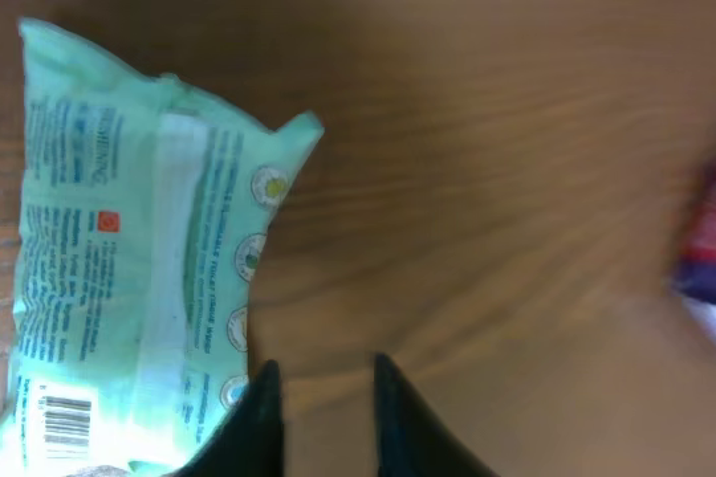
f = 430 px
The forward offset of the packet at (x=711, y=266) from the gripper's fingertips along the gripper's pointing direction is 16.8 cm.
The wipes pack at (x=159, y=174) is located 6.8 cm from the end effector's fingertips.
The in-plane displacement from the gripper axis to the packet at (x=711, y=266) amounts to 24.9 cm right and 5.9 cm down.
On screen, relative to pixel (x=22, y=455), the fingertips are higher.
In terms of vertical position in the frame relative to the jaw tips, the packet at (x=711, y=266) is further up.
